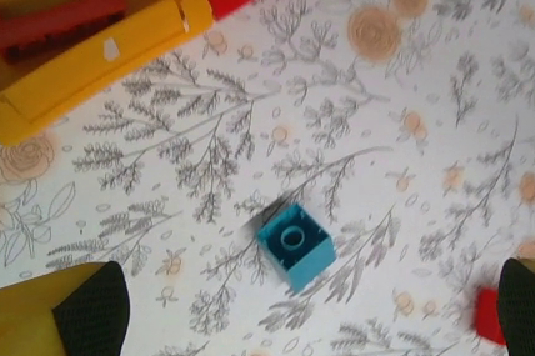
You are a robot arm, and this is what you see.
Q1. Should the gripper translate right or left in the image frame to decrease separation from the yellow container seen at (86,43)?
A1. left

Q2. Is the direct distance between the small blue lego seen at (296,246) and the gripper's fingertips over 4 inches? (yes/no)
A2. yes

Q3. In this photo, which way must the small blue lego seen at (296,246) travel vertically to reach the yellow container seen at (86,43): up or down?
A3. up

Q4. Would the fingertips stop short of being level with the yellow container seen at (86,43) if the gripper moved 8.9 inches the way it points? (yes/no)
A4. no

